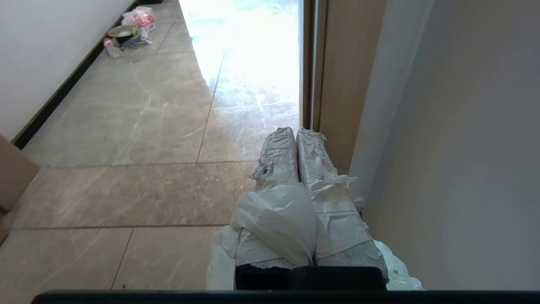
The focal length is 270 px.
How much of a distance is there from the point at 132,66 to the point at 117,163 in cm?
72.0

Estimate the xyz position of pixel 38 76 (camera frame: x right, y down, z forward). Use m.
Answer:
(-1.054, -0.345, 1.237)

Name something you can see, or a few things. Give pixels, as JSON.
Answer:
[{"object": "thin white trash bag", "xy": [279, 220]}]

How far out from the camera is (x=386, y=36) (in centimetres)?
39.4

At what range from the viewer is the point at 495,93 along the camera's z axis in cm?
25.9

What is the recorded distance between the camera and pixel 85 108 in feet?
4.233

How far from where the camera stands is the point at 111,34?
1.601 m

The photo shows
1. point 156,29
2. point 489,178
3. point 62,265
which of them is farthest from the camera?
point 156,29

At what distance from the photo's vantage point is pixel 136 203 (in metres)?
0.913

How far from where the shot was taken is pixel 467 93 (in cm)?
29.8

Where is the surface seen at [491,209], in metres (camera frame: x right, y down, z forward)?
(0.225, 0.058, 0.274)

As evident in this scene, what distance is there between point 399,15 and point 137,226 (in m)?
0.877

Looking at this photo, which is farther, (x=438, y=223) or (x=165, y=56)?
(x=165, y=56)

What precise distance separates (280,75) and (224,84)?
276mm

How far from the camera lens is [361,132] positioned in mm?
535

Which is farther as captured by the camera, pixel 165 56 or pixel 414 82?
pixel 165 56

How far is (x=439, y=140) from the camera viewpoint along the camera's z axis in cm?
35.9

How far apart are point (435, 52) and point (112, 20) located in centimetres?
204.8
